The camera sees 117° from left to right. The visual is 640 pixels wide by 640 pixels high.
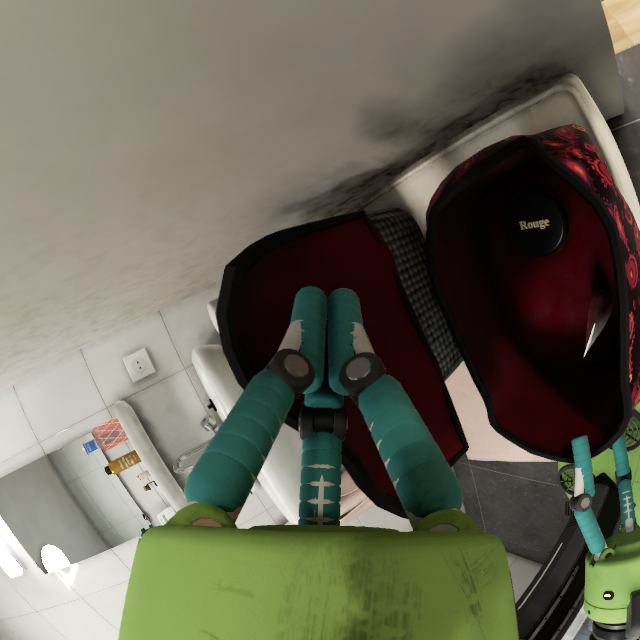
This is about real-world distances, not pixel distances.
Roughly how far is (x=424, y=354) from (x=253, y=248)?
6.64 inches

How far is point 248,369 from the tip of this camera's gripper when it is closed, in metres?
0.043

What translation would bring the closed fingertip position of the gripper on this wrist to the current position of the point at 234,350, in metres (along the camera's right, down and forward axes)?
(-0.041, 0.013, 0.006)

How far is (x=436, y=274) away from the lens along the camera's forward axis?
0.236 m

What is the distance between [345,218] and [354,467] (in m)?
0.176

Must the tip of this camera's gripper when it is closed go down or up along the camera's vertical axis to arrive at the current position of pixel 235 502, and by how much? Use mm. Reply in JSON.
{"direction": "down", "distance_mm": 37}

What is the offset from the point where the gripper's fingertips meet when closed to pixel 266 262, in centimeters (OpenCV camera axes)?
(-3.3, -3.3, 4.2)

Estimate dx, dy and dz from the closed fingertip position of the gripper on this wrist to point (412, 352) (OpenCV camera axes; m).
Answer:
(0.073, 0.026, 0.116)

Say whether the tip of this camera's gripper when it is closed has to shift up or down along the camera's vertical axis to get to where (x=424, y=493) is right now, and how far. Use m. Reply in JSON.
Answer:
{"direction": "down", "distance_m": 0.036}

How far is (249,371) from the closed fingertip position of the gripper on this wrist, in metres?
0.043

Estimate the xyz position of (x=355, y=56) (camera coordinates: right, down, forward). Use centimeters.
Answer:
(2.1, -15.3, 13.5)

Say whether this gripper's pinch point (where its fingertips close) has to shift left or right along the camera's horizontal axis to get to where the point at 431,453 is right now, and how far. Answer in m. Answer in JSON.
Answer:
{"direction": "right", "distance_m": 0.022}

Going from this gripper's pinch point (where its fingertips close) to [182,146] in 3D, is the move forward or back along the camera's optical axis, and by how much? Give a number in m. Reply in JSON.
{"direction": "forward", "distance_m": 0.032}

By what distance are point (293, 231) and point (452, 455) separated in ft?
0.778

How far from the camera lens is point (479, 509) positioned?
138.4 centimetres

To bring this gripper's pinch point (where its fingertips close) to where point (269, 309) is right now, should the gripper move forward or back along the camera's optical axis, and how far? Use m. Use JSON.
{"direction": "forward", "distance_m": 0.048}

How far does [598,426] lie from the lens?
0.171 metres

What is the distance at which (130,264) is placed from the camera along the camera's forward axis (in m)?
0.318

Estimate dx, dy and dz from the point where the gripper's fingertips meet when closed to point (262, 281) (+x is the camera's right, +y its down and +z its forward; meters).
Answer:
(-0.035, -0.022, 0.043)

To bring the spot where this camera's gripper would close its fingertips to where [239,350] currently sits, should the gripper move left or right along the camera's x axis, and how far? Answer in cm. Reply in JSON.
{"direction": "left", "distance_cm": 3.9}
